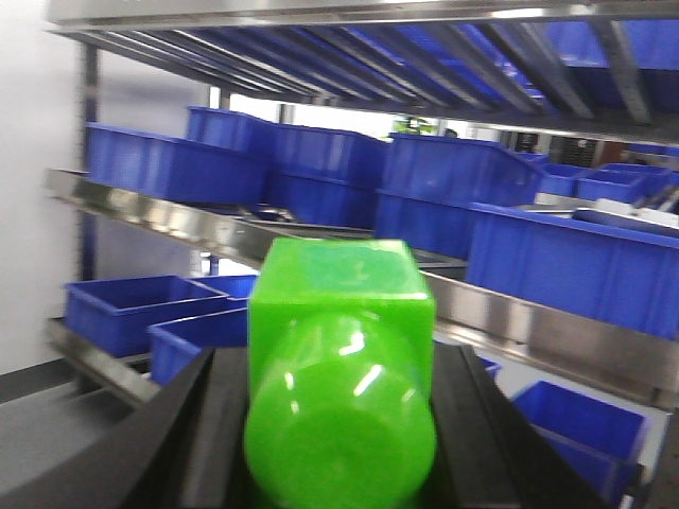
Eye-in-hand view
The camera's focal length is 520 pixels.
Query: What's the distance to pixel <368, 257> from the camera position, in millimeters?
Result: Its depth is about 112 mm.
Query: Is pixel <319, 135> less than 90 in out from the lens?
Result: yes
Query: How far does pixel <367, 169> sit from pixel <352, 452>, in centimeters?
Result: 151.6 cm or so.
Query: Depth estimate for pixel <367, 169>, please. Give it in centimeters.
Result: The depth is 157.7 cm.
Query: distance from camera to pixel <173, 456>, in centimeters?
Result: Maybe 8.4 cm.
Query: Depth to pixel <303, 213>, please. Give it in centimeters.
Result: I'd estimate 161.9 cm.
